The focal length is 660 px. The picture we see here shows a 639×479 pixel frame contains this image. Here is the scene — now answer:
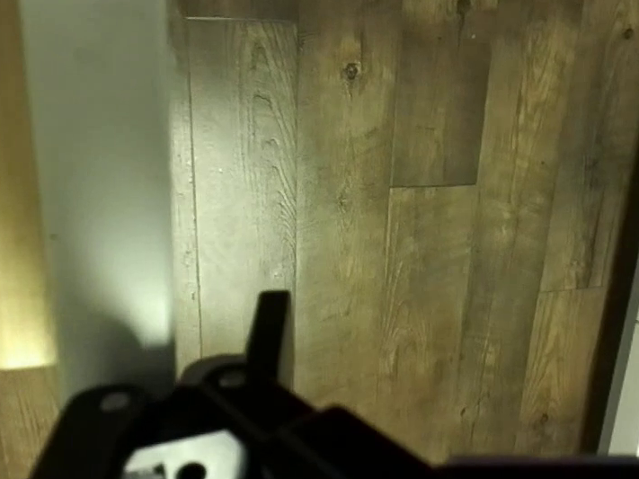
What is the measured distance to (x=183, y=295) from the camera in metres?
1.002

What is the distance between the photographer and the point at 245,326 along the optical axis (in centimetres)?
104.8

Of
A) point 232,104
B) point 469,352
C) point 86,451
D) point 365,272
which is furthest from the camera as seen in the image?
point 469,352

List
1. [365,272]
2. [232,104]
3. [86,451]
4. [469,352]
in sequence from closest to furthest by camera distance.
[86,451] < [232,104] < [365,272] < [469,352]

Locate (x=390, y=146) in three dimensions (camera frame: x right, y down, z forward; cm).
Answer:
(10.9, -14.1, 100.8)

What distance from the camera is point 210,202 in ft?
3.163

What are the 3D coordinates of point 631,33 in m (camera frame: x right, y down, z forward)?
(0.501, -0.331, 1.046)

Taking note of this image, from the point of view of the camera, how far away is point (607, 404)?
1.287 metres

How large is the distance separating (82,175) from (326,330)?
993 mm

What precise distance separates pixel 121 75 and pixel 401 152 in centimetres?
92.8

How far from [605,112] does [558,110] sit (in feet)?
0.299

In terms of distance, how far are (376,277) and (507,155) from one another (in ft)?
0.959

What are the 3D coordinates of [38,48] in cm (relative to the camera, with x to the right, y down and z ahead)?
(-4.3, -2.9, 10.4)

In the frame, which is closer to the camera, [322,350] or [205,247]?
[205,247]

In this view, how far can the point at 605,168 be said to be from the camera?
1.122 meters

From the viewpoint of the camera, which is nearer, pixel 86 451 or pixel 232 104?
pixel 86 451

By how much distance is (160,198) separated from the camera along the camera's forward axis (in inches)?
4.51

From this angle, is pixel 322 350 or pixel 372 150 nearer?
pixel 372 150

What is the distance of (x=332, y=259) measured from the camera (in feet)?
3.438

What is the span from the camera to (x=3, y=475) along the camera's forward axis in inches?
40.33

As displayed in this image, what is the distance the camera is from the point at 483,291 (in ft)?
3.759

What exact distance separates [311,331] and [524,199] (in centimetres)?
42.2

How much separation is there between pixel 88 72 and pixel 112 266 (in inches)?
1.28
